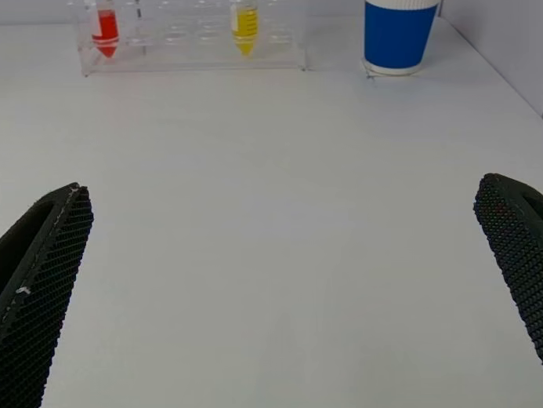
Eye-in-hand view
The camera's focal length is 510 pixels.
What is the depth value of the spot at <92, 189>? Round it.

15 inches

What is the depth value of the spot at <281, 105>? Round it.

19 inches

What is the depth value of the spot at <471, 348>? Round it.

10 inches

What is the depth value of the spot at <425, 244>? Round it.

13 inches

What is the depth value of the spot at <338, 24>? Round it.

26 inches

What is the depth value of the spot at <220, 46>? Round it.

21 inches

